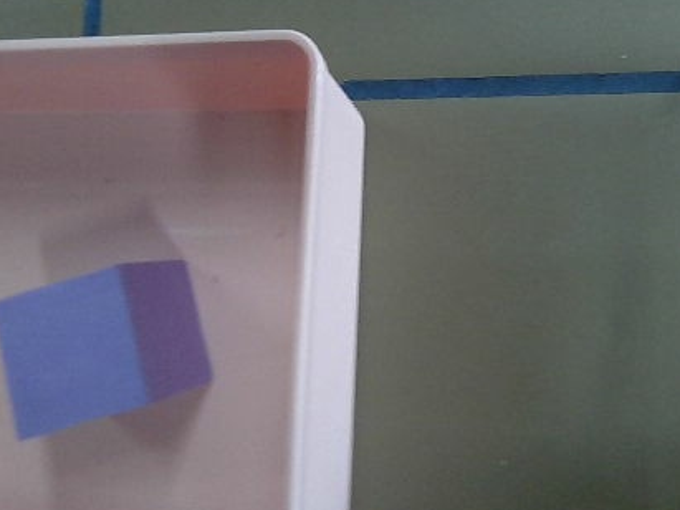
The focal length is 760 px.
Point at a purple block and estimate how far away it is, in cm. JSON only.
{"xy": [108, 341], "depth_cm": 31.9}
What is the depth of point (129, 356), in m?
0.318
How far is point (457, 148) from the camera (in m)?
0.370
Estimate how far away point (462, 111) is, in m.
0.372
